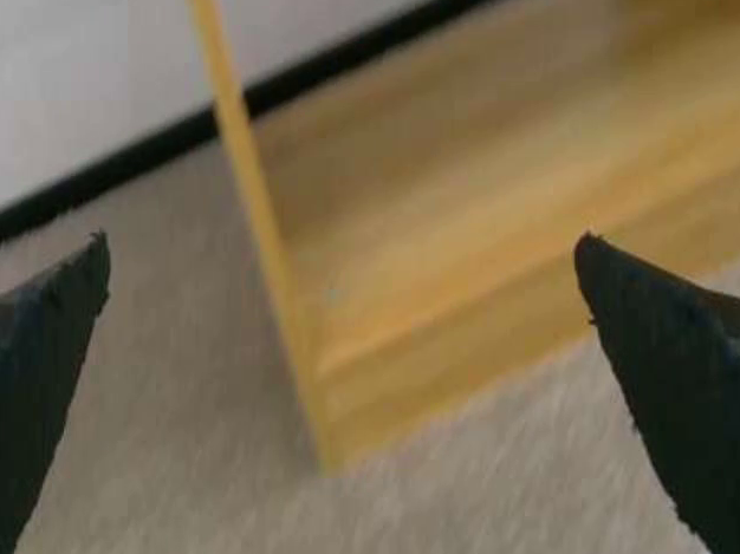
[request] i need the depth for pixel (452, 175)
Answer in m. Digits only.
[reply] 0.566
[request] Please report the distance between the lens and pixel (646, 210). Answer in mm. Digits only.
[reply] 489
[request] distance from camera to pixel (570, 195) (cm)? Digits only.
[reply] 51.0
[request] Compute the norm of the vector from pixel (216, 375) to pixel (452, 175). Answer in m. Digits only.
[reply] 0.287
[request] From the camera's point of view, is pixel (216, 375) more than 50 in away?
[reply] no
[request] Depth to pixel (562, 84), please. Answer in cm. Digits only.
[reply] 62.0
